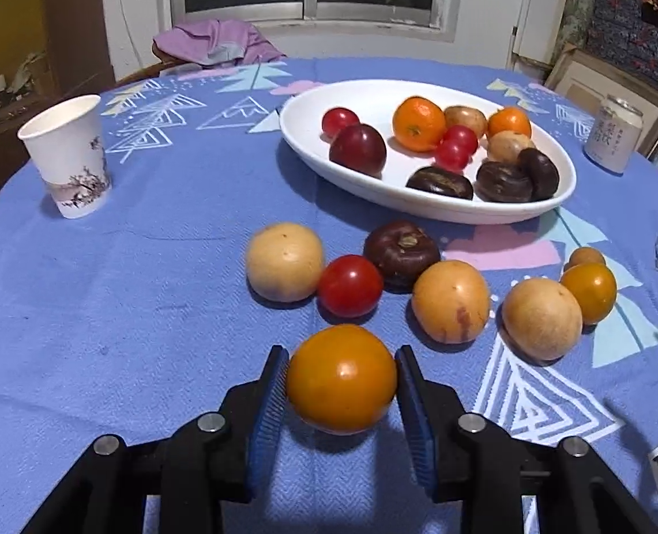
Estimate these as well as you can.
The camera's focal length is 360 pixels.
further back: the white oval plate at (323, 161) or the speckled yellow fruit at (451, 300) ... the white oval plate
depth reading for the dark purple fruit at (402, 253) ... 18cm
distance camera to the orange tomato at (341, 378) ... 10cm
the spot at (163, 156) depth from viewpoint ... 30cm
range to the tan round fruit at (284, 261) ... 17cm
the orange tomato at (341, 378) to the tan round fruit at (284, 261) straight line ... 8cm
the spot at (265, 430) range from camera ... 8cm
the white paper cup at (67, 161) depth ... 20cm
